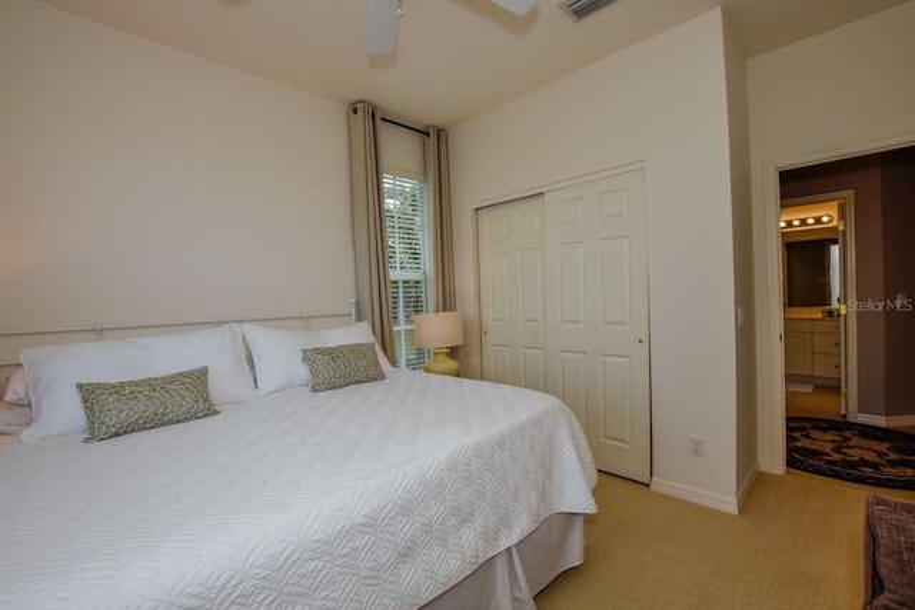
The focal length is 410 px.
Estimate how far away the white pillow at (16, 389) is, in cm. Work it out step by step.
Endpoints: (19, 367), (19, 405)
Actual size ≈ 16.0 cm
Size in the image = 405 - 367 = 38 px
Depth = focal length * actual size / size in the image = 410 * 16.0 / 38 = 172.6 cm
